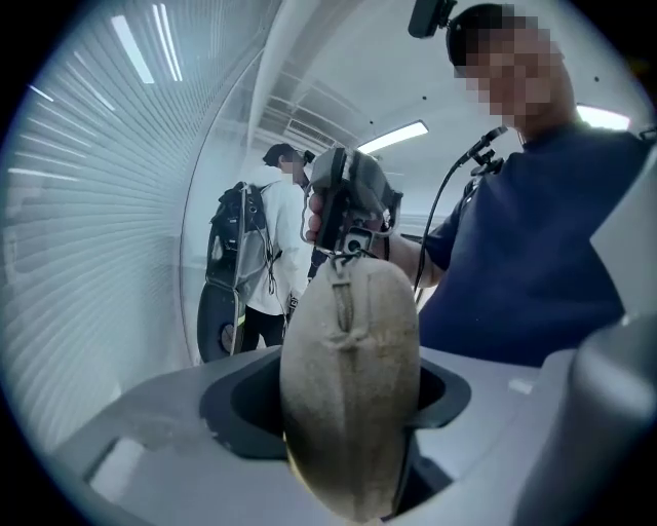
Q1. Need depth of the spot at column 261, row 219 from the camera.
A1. 0.65 meters

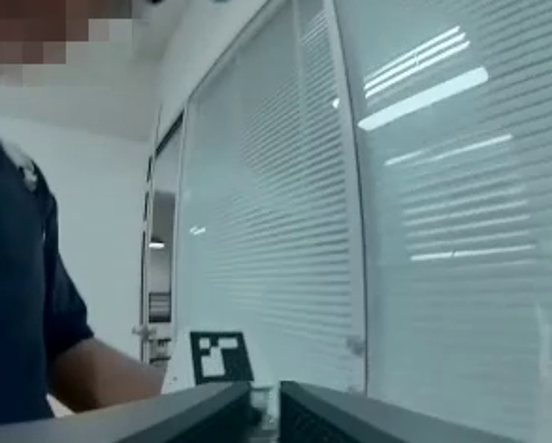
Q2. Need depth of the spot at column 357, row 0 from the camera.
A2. 0.75 meters

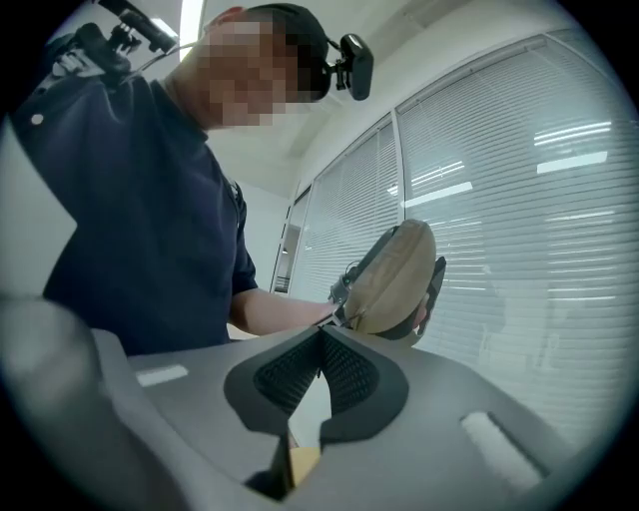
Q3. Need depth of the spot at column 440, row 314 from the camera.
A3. 0.37 meters

